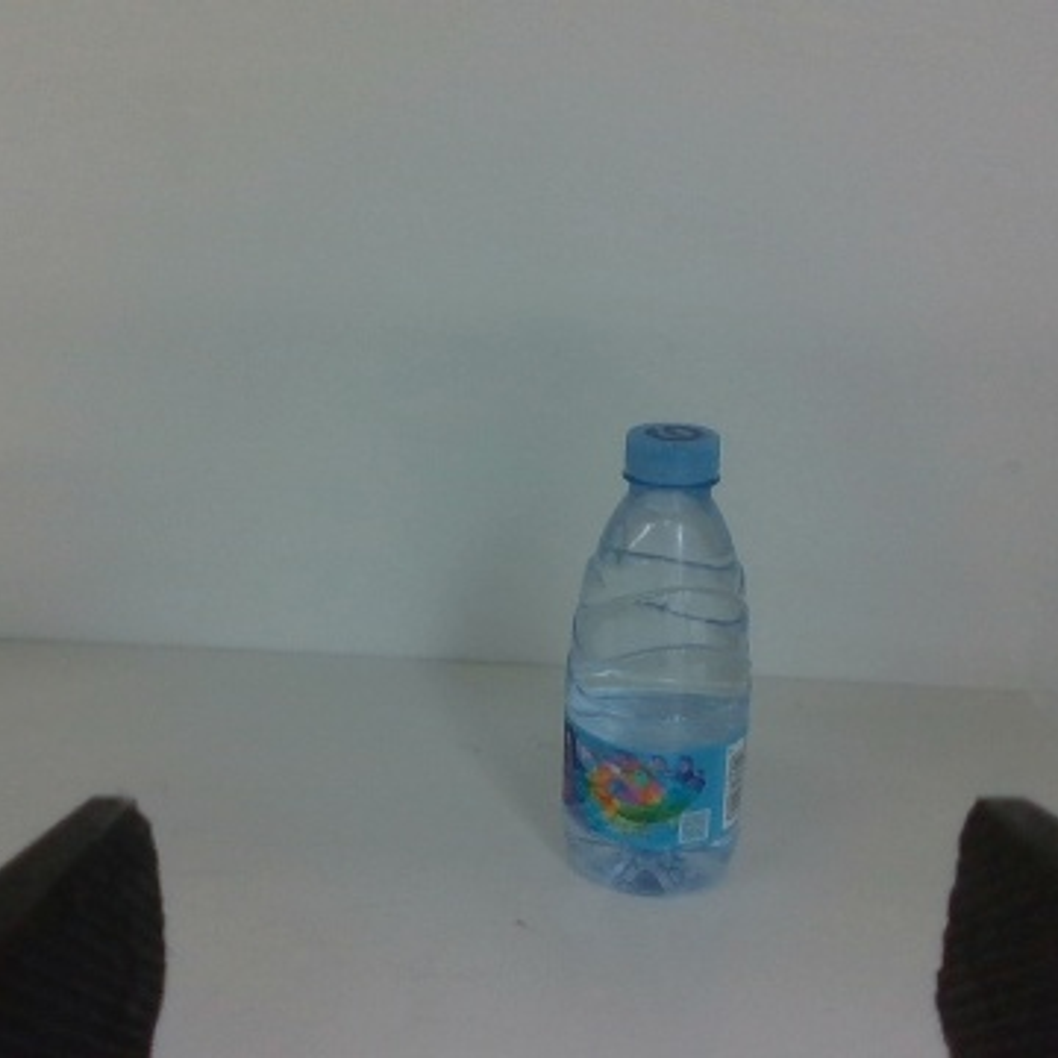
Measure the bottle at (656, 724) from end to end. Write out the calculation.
Actual span ≈ 16.9 cm
Opposite edges: (652, 892), (665, 425)
Apparent span = √((665 − 652)² + (892 − 425)²) = 467 px
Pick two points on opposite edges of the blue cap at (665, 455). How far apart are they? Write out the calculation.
Actual span ≈ 3.0 cm
Opposite edges: (627, 455), (718, 455)
Apparent span = 718 − 627 = 91 px
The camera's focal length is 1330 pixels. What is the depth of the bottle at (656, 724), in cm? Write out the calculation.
Depth = focal length × actual span ÷ apparent span = 1330 × 16.9 ÷ 467 = 48.1 cm
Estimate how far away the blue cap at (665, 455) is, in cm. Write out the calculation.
Depth = focal length × actual span ÷ apparent span = 1330 × 3.0 ÷ 91 = 43.8 cm
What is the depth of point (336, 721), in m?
0.614
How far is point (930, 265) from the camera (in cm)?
59.9
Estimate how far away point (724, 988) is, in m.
0.438
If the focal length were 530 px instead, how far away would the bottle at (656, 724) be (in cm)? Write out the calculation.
Depth = focal length × actual span ÷ apparent span = 530 × 16.9 ÷ 467 = 19.2 cm
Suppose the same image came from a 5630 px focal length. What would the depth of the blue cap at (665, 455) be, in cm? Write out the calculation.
Depth = focal length × actual span ÷ apparent span = 5630 × 3.0 ÷ 91 = 185.6 cm
